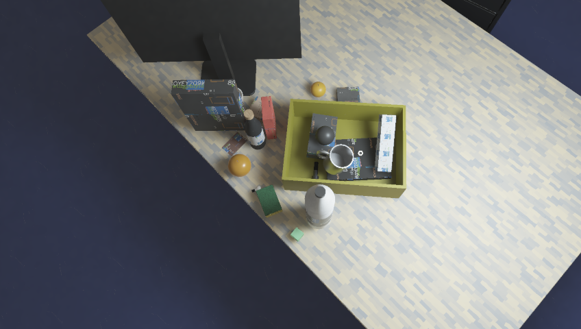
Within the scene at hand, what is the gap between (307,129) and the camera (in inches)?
57.82

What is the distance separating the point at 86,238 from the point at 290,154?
4.674 feet

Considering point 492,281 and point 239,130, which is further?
point 239,130

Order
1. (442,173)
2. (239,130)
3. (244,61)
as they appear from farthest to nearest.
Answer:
(244,61)
(239,130)
(442,173)

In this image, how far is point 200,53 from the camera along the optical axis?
141.3 cm

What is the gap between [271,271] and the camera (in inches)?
81.01

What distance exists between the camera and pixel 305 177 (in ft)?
4.611

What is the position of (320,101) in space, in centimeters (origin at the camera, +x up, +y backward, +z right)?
(21.9, -137.4, 10.7)

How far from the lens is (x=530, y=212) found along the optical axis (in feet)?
4.343

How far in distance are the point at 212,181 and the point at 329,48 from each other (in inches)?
41.56

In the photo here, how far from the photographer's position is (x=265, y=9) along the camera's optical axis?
120.1 centimetres

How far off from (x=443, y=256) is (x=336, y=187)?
0.415 metres

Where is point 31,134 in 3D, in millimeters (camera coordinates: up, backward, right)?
(183, -2413, -1593)

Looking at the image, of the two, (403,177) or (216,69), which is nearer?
(403,177)

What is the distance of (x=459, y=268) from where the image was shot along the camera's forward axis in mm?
1274

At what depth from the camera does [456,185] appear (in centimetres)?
136.9

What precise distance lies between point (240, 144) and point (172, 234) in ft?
3.096
